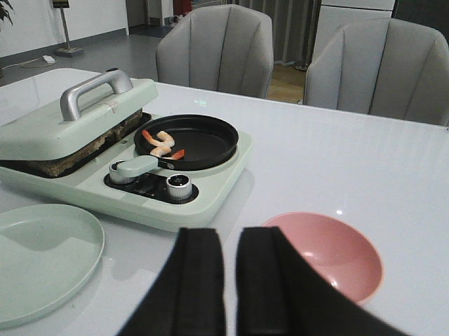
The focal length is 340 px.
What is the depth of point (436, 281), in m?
0.41
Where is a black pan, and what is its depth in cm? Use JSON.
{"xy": [190, 140], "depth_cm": 58.5}
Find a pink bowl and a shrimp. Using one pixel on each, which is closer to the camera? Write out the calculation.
Pink bowl: pixel (330, 255), depth ~ 40.2 cm
Shrimp: pixel (162, 142), depth ~ 55.0 cm
Comparison: 40.2 < 55.0
Answer: pink bowl
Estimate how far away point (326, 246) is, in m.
0.41
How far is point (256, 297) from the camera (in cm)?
7.7
